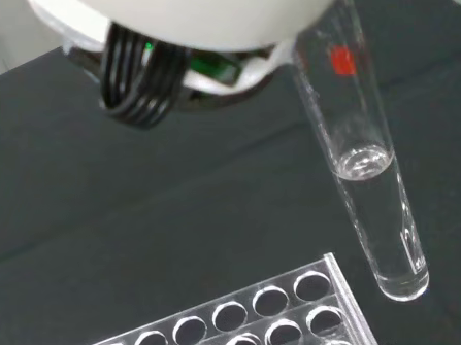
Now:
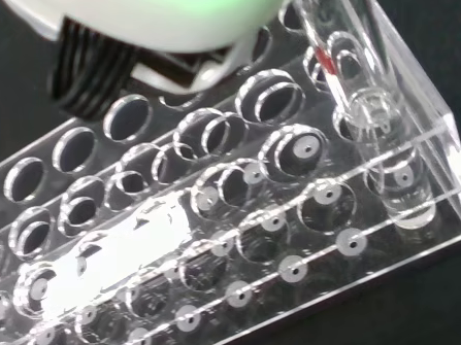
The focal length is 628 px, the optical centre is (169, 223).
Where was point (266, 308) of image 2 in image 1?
out of view
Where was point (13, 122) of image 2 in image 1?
[42, 308]
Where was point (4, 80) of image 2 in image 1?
[38, 273]
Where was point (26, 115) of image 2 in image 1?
[53, 305]
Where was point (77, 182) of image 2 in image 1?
out of view
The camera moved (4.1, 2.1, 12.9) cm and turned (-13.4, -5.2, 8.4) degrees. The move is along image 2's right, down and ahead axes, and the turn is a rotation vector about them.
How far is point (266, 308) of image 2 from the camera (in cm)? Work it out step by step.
In image 1: out of view, so can't triangulate
Estimated depth ≈ 24.8 cm
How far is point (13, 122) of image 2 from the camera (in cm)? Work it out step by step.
In image 1: (42, 308)
Lens distortion: small
With the camera's turn undone = (42, 308) rotated by (13.4, 5.2, -8.4) degrees = (104, 174)
Parallax in x = 104 − 13 = 91 px
Pixels from centre = 104 − 169 = -65 px
Depth = (focal length × move right − pixels from centre × move ahead) ÷ parallax = (628 × 4.1 − (-65) × 12.9) ÷ 91 = (2574.8 − (-838.5)) ÷ 91 = 3413.3 ÷ 91 = 37.5 cm
